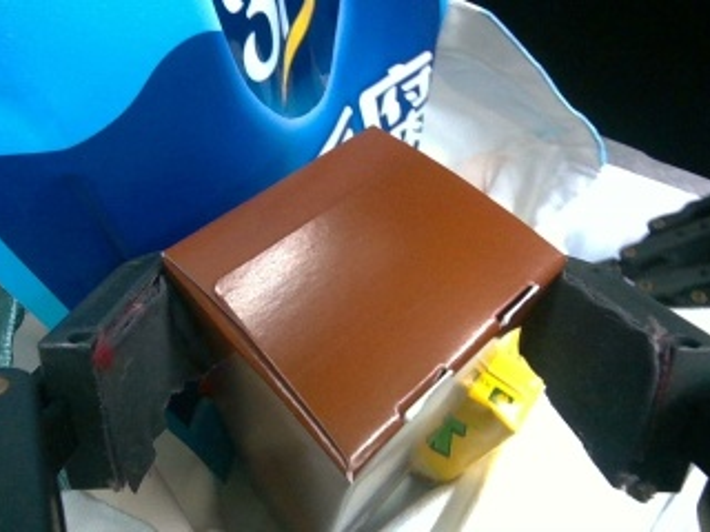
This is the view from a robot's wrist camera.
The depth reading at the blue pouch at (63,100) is 68 mm.
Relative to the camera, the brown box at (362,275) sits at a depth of 81 mm.
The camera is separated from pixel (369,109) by 163 mm.
